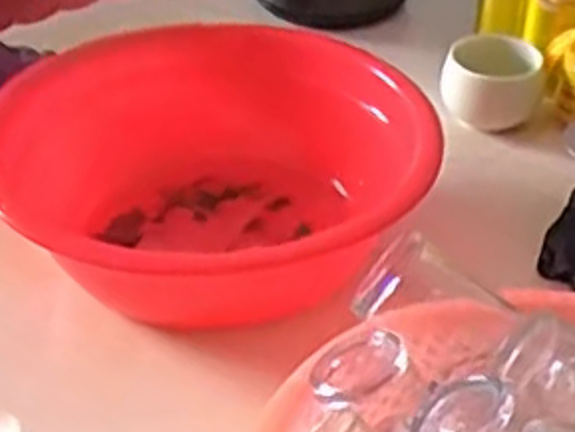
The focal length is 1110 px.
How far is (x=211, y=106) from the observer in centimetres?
83.6

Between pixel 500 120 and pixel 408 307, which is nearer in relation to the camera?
pixel 408 307

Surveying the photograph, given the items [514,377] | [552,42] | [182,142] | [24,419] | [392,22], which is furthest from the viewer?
[392,22]

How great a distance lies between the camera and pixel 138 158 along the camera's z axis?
0.81 metres

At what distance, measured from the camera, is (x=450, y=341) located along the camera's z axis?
1.944 feet

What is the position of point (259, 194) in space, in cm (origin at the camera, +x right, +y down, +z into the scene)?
(-2.1, -1.6, 83.2)

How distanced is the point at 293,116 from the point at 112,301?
240 millimetres

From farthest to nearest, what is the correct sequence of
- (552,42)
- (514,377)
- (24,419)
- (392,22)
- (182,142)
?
1. (392,22)
2. (552,42)
3. (182,142)
4. (24,419)
5. (514,377)

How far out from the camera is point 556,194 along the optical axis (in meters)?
0.91

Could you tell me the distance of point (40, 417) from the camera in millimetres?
659

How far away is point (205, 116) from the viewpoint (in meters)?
0.83

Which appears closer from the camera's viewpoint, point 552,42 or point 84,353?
point 84,353

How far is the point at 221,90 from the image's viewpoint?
842 millimetres

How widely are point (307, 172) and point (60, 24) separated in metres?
0.35

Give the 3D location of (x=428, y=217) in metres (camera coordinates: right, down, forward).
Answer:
(0.111, 0.002, 0.871)

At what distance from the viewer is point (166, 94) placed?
2.710 ft

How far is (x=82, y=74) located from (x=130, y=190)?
8.8cm

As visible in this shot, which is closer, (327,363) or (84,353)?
(327,363)

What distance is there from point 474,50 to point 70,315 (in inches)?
15.03

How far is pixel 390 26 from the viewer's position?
3.638 ft

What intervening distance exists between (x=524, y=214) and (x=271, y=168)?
0.733 feet

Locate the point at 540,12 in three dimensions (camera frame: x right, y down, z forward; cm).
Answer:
(21.2, -17.0, 94.1)

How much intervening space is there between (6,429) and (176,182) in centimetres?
24.6
